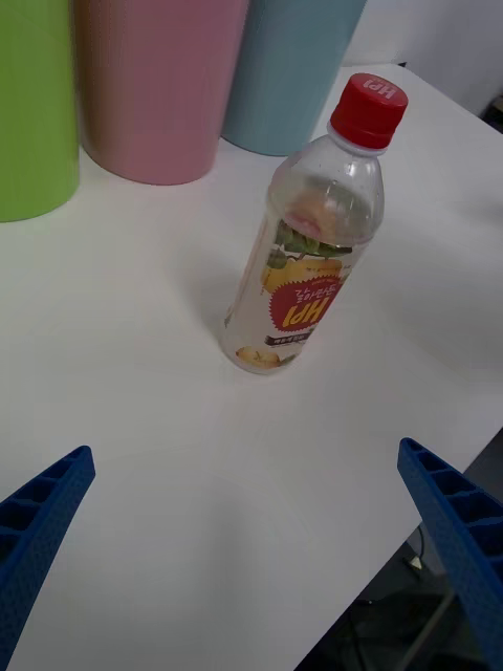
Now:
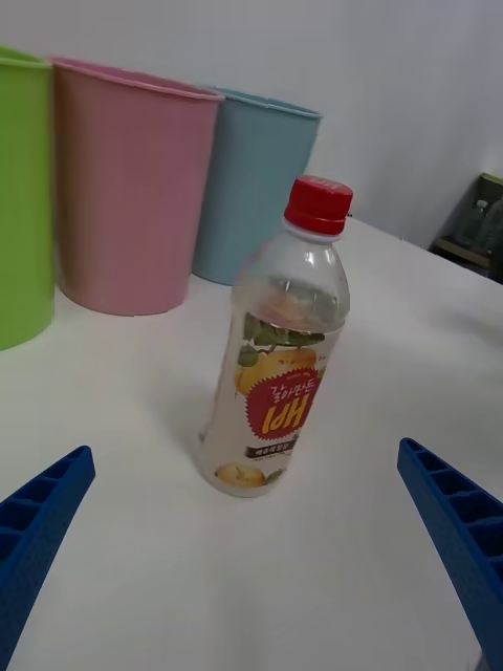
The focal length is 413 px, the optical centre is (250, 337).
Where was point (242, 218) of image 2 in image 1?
[280, 76]
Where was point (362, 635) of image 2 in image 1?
[344, 487]
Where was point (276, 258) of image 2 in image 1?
[316, 167]
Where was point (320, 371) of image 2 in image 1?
[342, 278]
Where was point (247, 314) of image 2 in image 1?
[281, 221]
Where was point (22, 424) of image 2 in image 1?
[63, 294]
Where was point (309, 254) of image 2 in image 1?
[351, 166]
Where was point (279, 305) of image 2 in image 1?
[313, 217]
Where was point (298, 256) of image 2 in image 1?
[339, 167]
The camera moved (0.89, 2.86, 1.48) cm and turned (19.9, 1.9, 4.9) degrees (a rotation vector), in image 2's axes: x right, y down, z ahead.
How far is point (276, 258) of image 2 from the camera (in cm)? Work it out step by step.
Match in image 1: (316, 167)
Lens distortion: small
Corrected for the turn = (316, 167) rotated by (-19.9, -1.9, -4.9) degrees = (290, 315)
Parallax in y = 315 - 258 = 57 px
Pixels from centre = 315 - 337 = -22 px
Depth = (focal length * move down - pixels from centre * move ahead) / parallax = (413 * 2.86 - (-22) * 1.48) / 57 = (1181.18 - (-32.56)) / 57 = 1213.74 / 57 = 21.3 cm
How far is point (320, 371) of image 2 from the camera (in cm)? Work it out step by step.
Match in image 1: (342, 278)
Lens distortion: small
Corrected for the turn = (342, 278) rotated by (-19.9, -1.9, -4.9) degrees = (329, 416)
Parallax in y = 416 - 371 = 45 px
Pixels from centre = 416 - 337 = 79 px
Depth = (focal length * move down - pixels from centre * move ahead) / parallax = (413 * 2.86 - 79 * 1.48) / 45 = (1181.18 - 116.92) / 45 = 1064.26 / 45 = 23.7 cm
